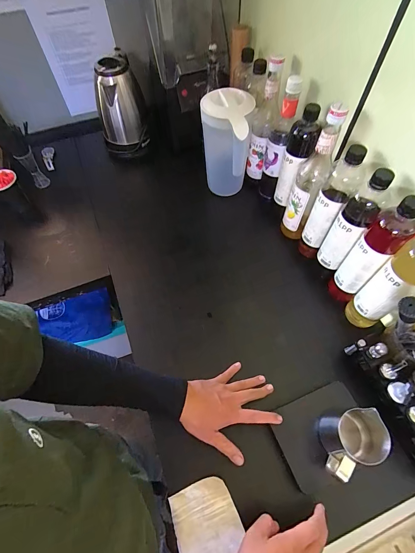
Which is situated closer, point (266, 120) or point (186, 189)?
point (266, 120)

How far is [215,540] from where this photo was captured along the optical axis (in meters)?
0.429

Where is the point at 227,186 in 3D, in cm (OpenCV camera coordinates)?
(5.7, -25.6, 79.2)

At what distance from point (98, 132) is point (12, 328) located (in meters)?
0.876

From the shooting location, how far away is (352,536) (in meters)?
0.428

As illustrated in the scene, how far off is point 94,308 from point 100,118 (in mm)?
681

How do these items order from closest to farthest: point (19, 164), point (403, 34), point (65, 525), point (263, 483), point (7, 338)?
point (65, 525), point (7, 338), point (403, 34), point (263, 483), point (19, 164)

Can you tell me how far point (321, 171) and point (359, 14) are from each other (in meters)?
0.415

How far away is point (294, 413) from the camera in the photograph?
20.10 inches

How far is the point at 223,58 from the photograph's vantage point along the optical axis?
0.768m

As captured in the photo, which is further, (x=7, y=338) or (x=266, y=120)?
(x=266, y=120)

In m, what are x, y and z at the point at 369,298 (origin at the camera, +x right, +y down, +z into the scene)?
(0.307, 0.041, 0.525)

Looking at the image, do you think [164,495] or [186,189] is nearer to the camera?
[164,495]

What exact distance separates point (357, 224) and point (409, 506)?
0.465 meters

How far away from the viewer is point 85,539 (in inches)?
9.79

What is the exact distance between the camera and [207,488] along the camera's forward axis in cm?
46.1

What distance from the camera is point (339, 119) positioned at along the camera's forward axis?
478 mm

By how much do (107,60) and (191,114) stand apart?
264 mm

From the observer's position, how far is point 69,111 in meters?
0.981

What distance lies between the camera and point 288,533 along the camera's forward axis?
0.381 metres

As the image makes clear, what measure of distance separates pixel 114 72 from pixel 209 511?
991mm

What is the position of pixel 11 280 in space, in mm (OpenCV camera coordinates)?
(-482, 9, 681)

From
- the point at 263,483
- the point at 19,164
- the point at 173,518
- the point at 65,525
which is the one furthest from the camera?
the point at 19,164
